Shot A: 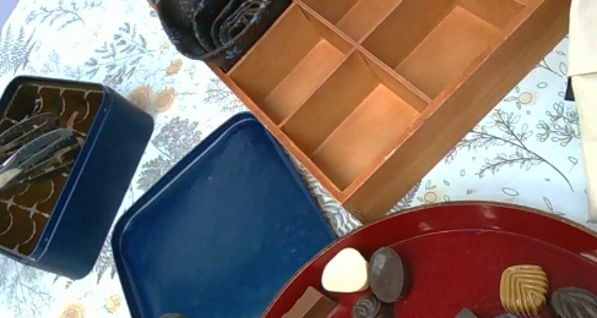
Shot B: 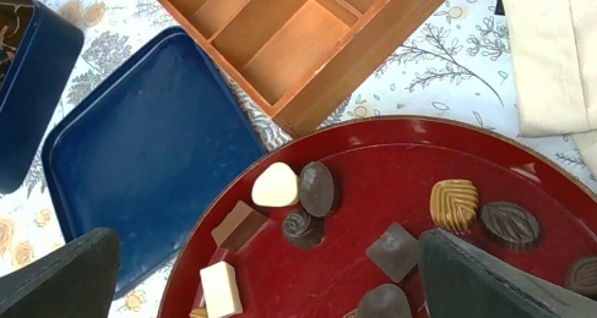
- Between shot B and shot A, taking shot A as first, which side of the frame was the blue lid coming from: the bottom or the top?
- the bottom
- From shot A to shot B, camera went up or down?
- down
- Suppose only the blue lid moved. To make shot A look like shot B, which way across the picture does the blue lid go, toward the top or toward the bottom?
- toward the top
